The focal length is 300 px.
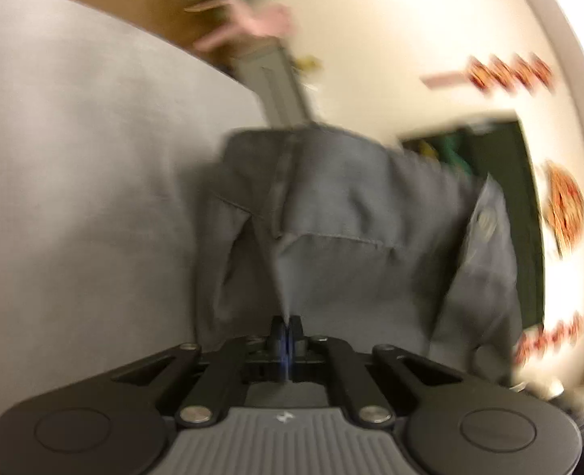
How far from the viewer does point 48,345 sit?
0.332ft

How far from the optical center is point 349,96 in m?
1.618

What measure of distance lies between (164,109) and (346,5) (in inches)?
75.57

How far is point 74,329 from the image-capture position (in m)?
0.119

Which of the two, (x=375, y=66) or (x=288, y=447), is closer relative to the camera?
(x=288, y=447)

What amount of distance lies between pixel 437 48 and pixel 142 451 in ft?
6.740

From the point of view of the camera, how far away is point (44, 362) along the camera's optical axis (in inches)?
3.76

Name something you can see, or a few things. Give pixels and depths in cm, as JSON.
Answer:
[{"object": "dark TV", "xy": [526, 224], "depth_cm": 139.9}, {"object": "grey table", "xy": [63, 184], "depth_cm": 13.1}]

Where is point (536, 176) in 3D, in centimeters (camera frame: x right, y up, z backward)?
(153.9, 41.4, -137.5)

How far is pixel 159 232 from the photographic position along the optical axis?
0.207 meters

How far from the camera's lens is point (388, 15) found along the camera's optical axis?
1.427 metres

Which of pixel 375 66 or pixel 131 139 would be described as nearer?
pixel 131 139

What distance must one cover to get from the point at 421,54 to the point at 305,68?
2.393 feet

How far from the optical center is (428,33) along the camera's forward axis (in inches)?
55.00

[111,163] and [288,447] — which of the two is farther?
[111,163]

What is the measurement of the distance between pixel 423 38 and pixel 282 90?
0.996 m

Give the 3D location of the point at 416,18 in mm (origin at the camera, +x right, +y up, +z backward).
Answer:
(789, 1406, -1388)

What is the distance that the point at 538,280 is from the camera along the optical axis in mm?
1428
